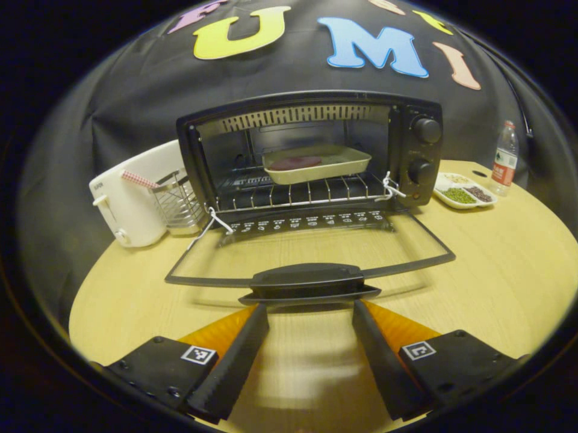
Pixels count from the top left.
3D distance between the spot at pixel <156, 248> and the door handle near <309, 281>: 32.0 cm.
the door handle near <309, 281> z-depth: 14.3 cm.
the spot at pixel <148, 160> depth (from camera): 27.2 cm.
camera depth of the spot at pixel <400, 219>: 26.6 cm.
